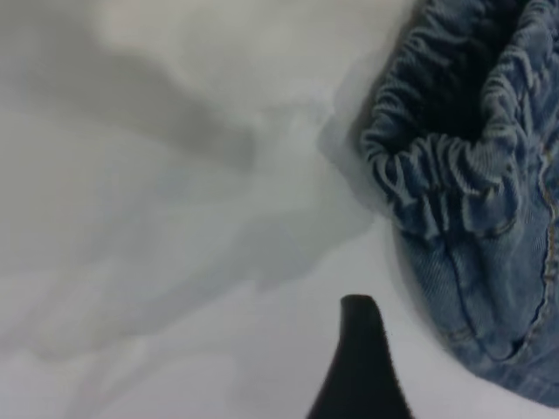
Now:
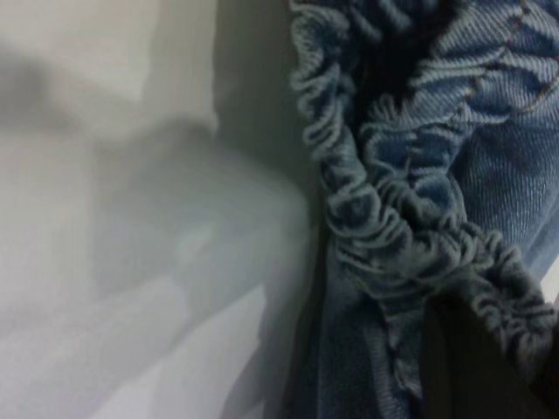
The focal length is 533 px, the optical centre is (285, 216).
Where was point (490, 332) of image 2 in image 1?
on the gripper
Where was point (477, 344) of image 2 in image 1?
on the gripper
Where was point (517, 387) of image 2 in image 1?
on the gripper
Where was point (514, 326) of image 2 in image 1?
on the gripper
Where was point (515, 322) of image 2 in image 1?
on the gripper
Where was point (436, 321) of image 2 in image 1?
on the gripper
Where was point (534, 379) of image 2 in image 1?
on the gripper
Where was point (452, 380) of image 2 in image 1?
on the gripper
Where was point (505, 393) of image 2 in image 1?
on the gripper
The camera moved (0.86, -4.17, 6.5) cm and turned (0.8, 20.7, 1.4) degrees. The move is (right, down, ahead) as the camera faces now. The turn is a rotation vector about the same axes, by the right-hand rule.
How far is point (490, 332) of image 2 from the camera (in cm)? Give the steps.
Same point in image 1: it moves with the camera, so can't triangulate
Estimated depth ≈ 11.3 cm
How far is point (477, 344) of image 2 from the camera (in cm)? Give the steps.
Same point in image 1: it moves with the camera, so can't triangulate
Estimated depth ≈ 10.4 cm
